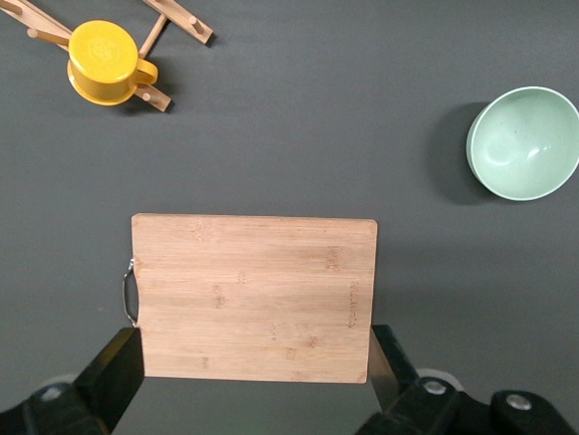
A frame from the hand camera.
in the picture, is the wooden cutting board at <249, 297> down or up relative to the yellow cup at <105, 68>?
A. down
B. up
-> A
Locate the yellow cup at <105, 68> first; is the wooden cutting board at <249, 297> on its left or right side in the image?
A. left
B. right
-> B
Is the wooden cutting board at <249, 297> too wide for the jaws at an opening of 20 inches?
A. No
B. Yes
-> A
quick one: does the pale green bowl at <525, 142> move right or left to get to the yellow cup at <105, 68>?
A. right
B. left
-> B
